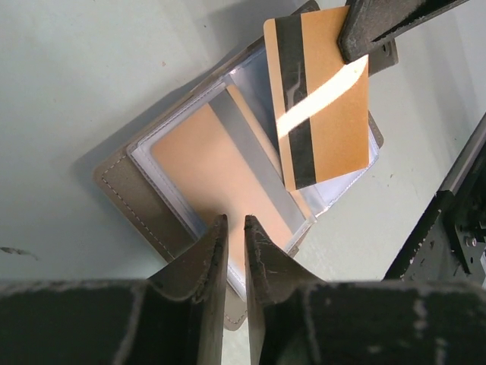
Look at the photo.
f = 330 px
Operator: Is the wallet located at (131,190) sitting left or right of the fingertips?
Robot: Left
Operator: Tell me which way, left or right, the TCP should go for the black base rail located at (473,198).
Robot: Right
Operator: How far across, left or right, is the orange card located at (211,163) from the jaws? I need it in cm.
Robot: 1.1cm left
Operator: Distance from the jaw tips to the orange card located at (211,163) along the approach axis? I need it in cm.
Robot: 2.1cm
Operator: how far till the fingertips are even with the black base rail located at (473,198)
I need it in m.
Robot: 0.111m
